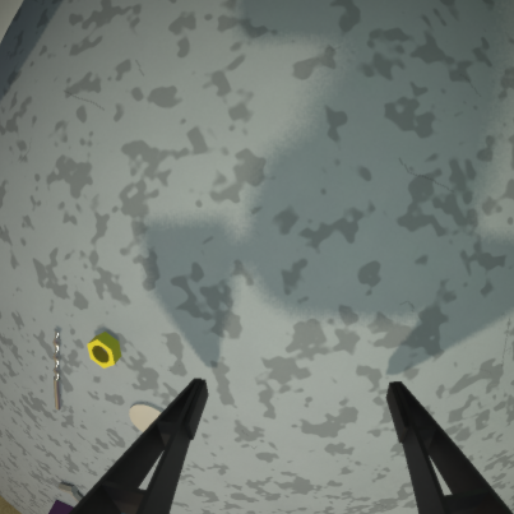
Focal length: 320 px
Camera view: the cube seen at (59, 512) left or right of the gripper?
Left
What's the hand-relative offset to the nut seen at (101, 353)?
Left by 8.4cm; up by 0.3cm; forward by 1.1cm
teleop check: sideways distance from claw to the drill bit seen at (56, 371)?
Left by 12.0cm
Tell me whether the coin seen at (143, 415) or the hex key seen at (72, 490) is closer to the end effector's fingertips.
The coin
Quick one: is the surface at (37, 399) leftward of the tool tip? Yes or no?
Yes
In your own frame, how far and which ways do you need to move to touch the surface at (221, 186)?
Left by 2.4cm; up by 6.8cm; forward by 1.1cm
How far left or right, up or down, and forward or back must the fingertips move to reach the surface at (320, 87)?
Right by 0.6cm; up by 9.8cm; forward by 0.9cm
After a 2cm push forward along its pointing axis, is the end effector still shy of the cube seen at (59, 512)? Yes or no?
No
